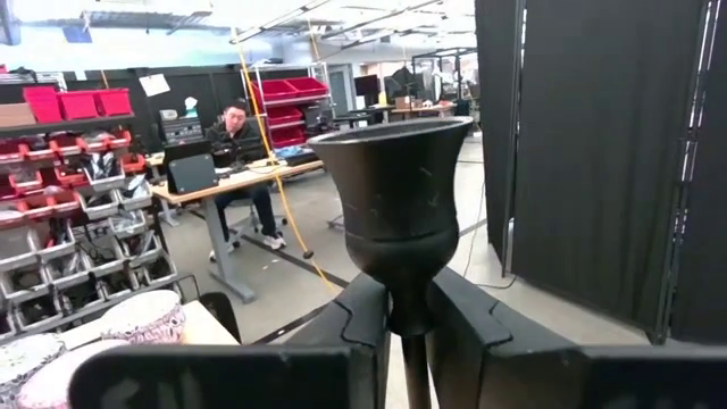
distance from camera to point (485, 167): 246 cm.
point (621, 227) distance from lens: 159 cm.
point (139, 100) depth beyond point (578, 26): 273 cm.
